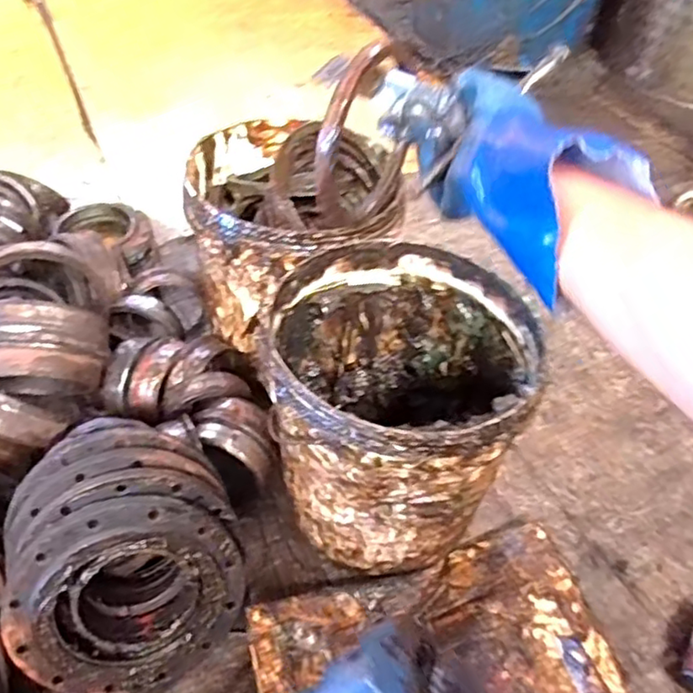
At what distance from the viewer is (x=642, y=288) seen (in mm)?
325

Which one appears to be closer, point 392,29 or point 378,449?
point 378,449

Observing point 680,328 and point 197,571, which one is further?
point 197,571

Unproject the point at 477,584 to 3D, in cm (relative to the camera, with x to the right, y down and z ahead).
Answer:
(16.4, 29.9, 79.1)

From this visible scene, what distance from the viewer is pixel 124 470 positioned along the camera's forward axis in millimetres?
662

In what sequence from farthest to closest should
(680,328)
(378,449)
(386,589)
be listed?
1. (386,589)
2. (378,449)
3. (680,328)

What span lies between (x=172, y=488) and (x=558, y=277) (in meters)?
0.47

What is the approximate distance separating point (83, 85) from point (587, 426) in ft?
4.48

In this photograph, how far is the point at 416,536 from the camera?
0.74 m

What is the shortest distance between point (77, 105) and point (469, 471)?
51.33 inches

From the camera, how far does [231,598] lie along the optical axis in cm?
71.5

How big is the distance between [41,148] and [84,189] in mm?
169

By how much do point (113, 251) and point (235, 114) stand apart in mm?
669

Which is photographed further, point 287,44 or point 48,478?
point 287,44

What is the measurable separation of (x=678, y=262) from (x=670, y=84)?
139.5 cm

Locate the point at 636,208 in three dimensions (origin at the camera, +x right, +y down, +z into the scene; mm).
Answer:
(155, -73, 337)

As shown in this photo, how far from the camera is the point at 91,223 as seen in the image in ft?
3.69

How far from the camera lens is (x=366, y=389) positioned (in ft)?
2.85

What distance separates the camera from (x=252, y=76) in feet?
5.21

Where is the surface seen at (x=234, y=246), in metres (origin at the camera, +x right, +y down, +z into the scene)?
(-0.140, -0.124, 0.786)

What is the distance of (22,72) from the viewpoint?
1.55 meters

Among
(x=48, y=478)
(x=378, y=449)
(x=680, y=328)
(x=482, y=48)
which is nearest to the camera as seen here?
(x=680, y=328)

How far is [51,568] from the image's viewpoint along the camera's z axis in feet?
2.04
